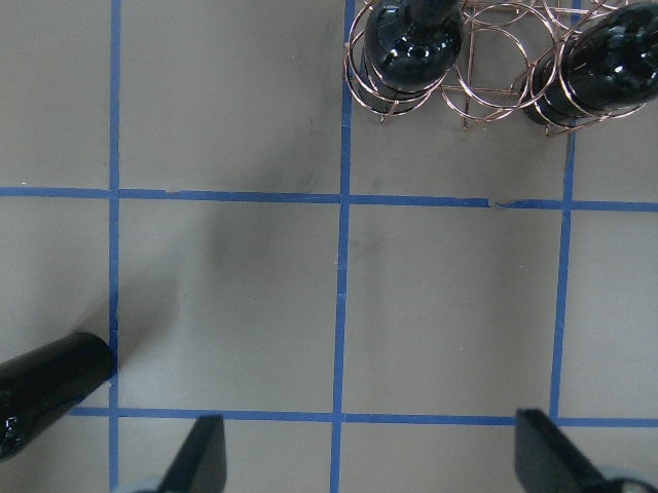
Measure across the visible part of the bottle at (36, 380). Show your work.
True size ≈ 6.3 cm
Edges: (17, 357), (63, 414)
Size in pixels = √((63 - 17)² + (414 - 357)²) = 73 px
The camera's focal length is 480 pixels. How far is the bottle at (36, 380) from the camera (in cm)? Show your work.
Distance = focal length · true size / size in pixels = 480 · 6.3 / 73 = 41.4 cm
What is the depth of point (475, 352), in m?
0.517
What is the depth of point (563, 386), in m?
0.520
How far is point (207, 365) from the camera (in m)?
0.517
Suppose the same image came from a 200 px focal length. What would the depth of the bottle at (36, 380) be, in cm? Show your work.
Distance = focal length · true size / size in pixels = 200 · 6.3 / 73 = 17.3 cm
